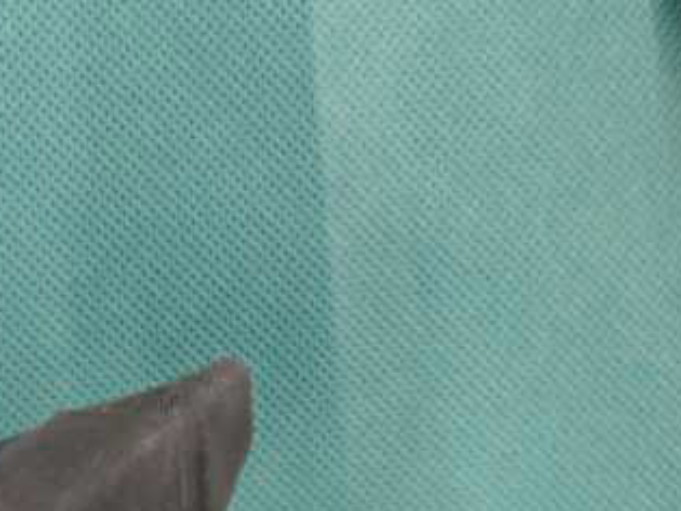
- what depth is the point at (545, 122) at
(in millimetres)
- 208 mm, roughly.
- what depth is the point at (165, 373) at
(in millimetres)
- 204 mm, roughly.
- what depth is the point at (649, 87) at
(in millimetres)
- 208 mm, roughly.
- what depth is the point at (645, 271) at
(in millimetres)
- 209 mm, roughly.
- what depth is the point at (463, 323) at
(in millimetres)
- 207 mm, roughly.
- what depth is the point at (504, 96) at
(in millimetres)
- 207 mm, roughly.
